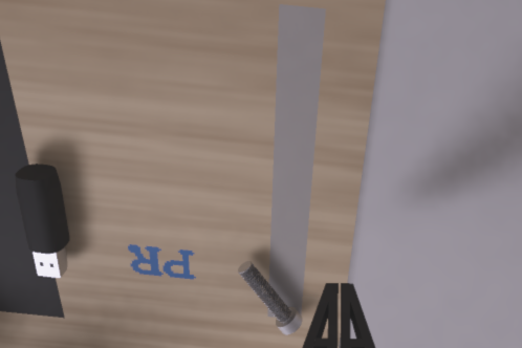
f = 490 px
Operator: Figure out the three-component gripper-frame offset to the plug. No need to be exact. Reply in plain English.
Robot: From the current fingertip position, the plug is reached by moving 10 cm to the left, 1 cm up and 2 cm forward.
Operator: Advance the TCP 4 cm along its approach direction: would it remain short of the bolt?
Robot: No.
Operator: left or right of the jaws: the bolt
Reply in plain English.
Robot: To line up with the bolt, the gripper must shift left.
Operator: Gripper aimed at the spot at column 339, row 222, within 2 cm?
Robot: Yes.
